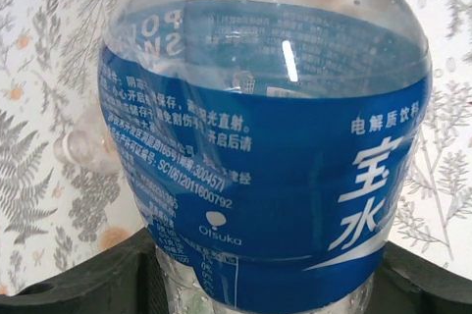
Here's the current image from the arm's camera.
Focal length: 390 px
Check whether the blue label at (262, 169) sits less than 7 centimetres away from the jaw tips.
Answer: no
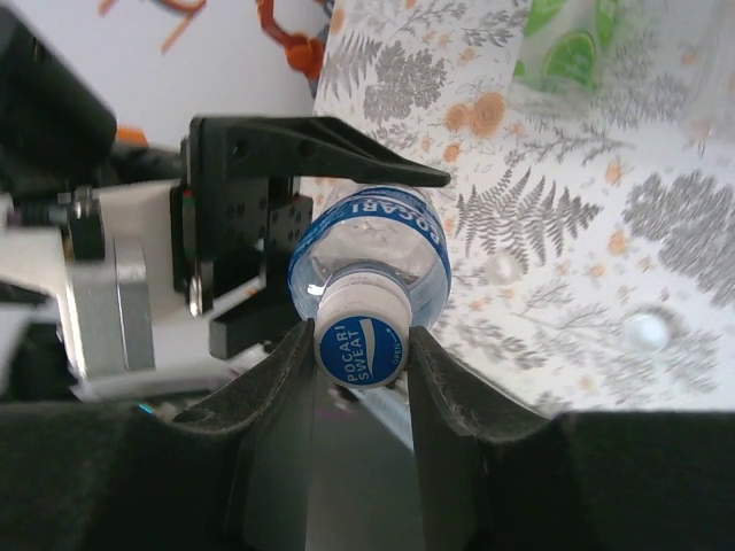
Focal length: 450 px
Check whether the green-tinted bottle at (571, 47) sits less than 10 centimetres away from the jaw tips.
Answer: no
